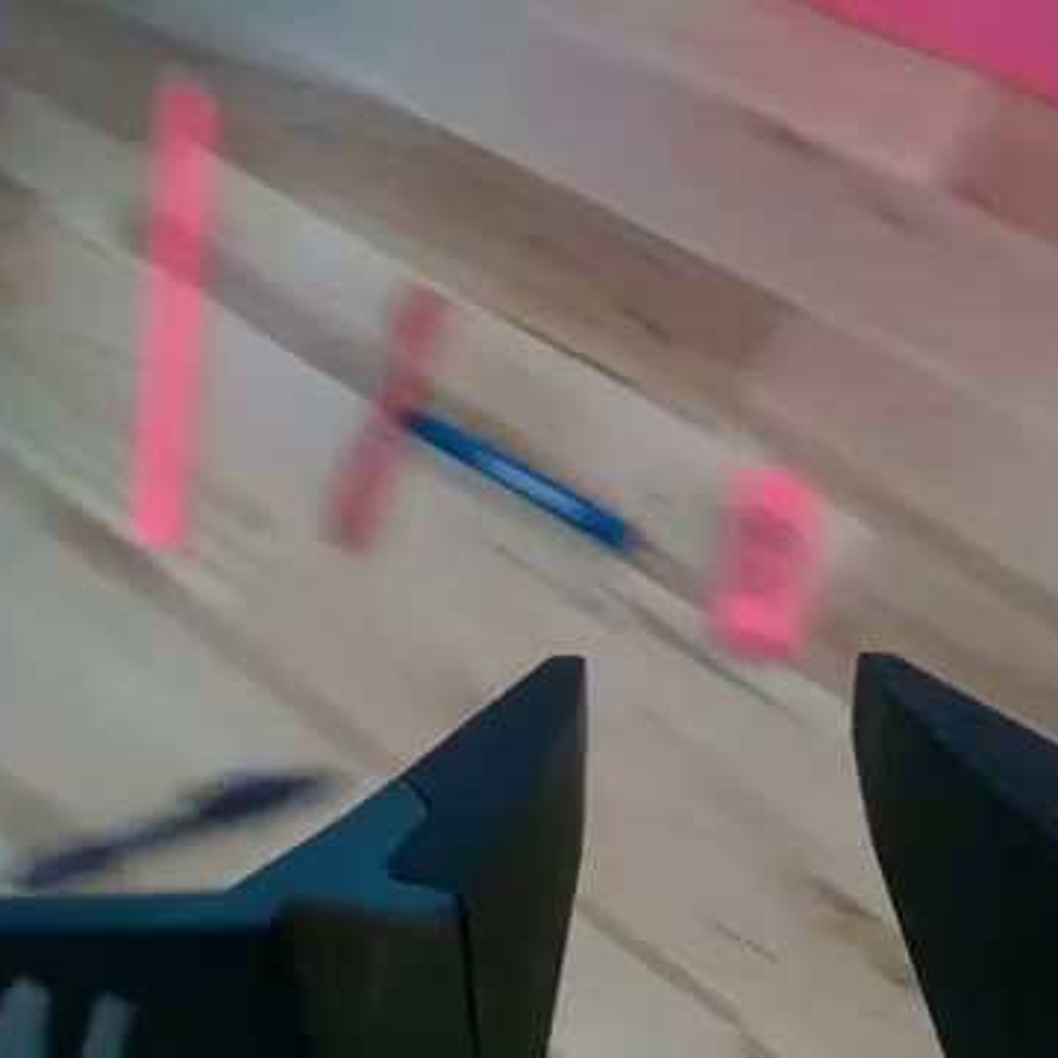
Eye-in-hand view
[request] Would turning the camera left swing it toward or away from the pink eraser?
[reply] away from
[request] If the camera had to dodge the pink eraser, which way should it dodge, right or left?
[reply] left
